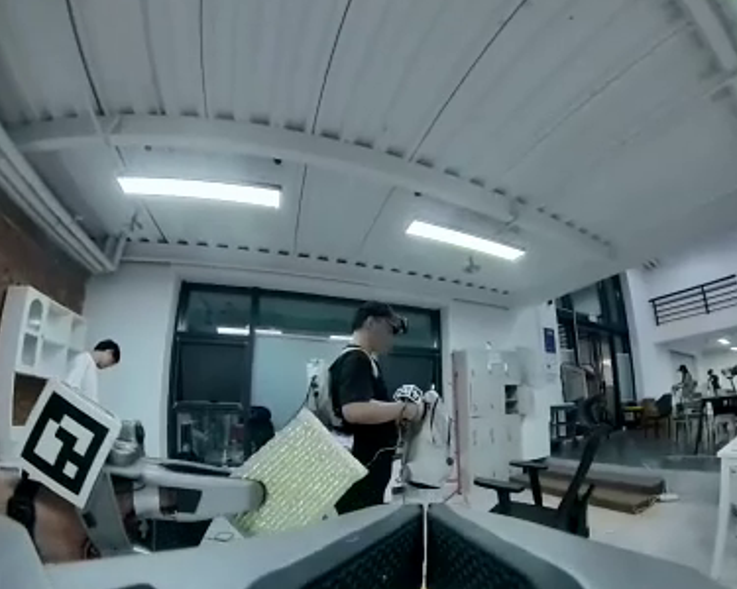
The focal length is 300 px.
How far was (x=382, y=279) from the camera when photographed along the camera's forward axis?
4585 mm

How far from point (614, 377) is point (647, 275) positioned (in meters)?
2.29

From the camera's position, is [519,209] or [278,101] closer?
[278,101]

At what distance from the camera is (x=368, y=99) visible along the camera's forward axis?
2.03m

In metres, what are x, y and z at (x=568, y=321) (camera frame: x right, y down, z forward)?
(3.945, 0.389, 5.094)

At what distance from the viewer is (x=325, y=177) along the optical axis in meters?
2.83

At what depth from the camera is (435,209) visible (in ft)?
10.32

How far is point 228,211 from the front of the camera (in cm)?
330.6

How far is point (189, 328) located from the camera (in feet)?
13.54

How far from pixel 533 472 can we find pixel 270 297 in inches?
163.31

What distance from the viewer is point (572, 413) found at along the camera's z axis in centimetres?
451.2

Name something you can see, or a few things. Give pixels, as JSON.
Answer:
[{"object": "cloth", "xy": [287, 474]}]

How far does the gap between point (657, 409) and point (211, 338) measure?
7.86 m

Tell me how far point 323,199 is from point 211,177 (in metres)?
1.11

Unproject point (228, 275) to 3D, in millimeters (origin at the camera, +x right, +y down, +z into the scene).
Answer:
(-1983, -308, 4257)

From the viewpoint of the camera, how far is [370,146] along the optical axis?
2427 mm

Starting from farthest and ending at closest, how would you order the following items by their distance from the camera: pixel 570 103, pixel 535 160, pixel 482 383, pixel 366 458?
pixel 482 383 > pixel 535 160 > pixel 570 103 > pixel 366 458

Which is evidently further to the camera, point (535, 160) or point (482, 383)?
point (482, 383)
